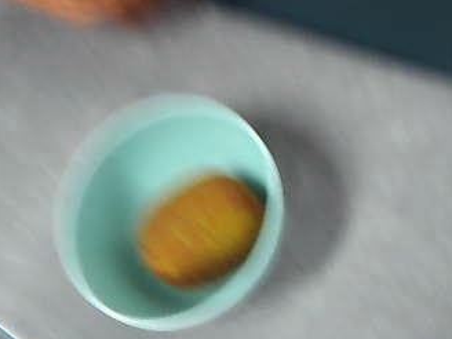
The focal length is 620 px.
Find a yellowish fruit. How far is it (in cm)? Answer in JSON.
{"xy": [201, 228], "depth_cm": 31.1}
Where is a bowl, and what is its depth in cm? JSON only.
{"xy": [99, 212], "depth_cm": 34.6}
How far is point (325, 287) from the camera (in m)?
0.32
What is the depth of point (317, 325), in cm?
32.0
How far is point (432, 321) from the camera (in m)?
0.30
